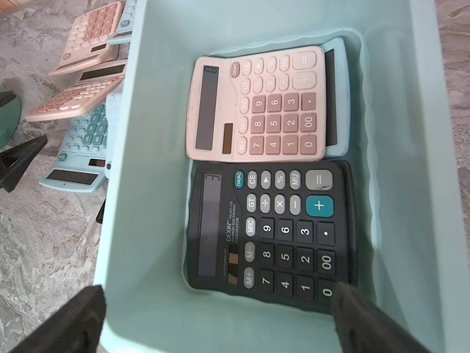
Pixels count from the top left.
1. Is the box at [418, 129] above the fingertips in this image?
Yes
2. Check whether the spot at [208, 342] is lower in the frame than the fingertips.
Yes
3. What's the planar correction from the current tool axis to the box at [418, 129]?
Right: 10.9 cm, up: 3.8 cm
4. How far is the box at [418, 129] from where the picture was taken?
13.8 cm
